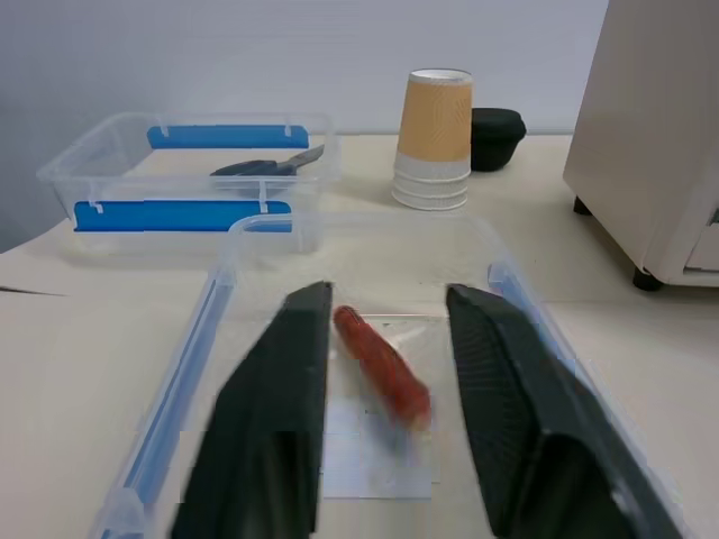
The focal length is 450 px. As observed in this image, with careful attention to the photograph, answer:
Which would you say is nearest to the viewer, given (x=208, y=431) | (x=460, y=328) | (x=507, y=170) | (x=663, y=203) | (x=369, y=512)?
(x=208, y=431)

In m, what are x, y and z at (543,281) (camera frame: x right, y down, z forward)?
(0.132, 0.007, 0.317)

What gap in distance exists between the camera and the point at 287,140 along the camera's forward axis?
45.6 centimetres

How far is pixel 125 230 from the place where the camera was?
1.063 feet

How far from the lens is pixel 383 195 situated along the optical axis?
441mm

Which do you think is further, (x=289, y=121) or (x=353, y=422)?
(x=289, y=121)

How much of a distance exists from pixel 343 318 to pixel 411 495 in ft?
0.326

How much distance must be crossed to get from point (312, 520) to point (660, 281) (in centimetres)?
30.7

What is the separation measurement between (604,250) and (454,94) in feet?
0.574

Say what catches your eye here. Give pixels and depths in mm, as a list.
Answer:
- sausage (382,367): 218 mm

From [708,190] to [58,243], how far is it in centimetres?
47.4

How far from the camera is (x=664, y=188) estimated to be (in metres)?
0.259

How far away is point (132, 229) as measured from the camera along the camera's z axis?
12.74 inches

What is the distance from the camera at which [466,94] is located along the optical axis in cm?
36.9

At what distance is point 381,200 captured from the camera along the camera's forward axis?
16.95 inches

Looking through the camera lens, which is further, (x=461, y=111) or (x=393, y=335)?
(x=461, y=111)

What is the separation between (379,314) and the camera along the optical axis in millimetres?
279

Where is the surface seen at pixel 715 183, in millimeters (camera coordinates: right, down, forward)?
(190, -47, 233)
